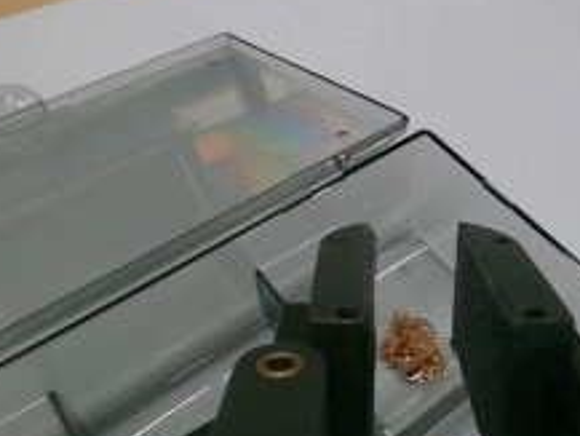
- Along the viewing direction, how far away is point 298,242? Answer in inches. Use a full sentence.
- From the lens, point 298,242 is about 6.8 in away.
- For this photo, is point 565,346 or point 276,151 closer to the camera? Use a full sentence.
- Point 565,346 and point 276,151 differ in depth, and the closer of them is point 565,346.
- What is the true 3D distance from point 298,242 to point 316,148? Answer in inches. Use a full sentence.
- Point 316,148 lies at a distance from point 298,242 of about 2.4 in.
